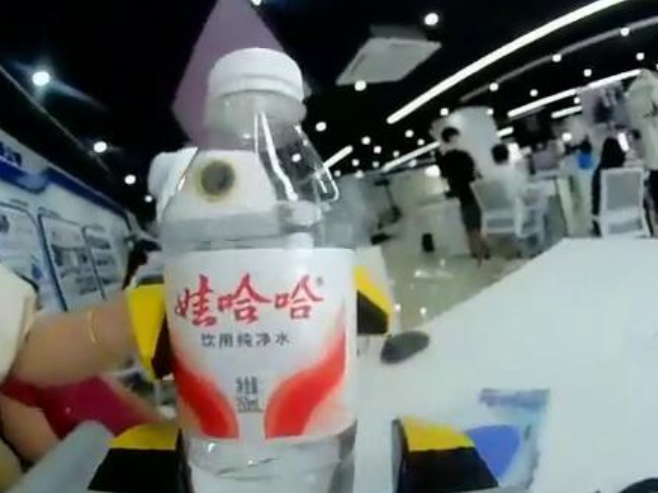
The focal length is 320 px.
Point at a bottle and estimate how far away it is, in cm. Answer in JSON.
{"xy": [258, 237], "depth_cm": 7.2}
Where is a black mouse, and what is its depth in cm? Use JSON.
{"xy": [401, 346], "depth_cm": 54.5}
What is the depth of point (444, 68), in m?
3.301
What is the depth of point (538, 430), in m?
0.232
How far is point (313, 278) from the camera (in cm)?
7.4
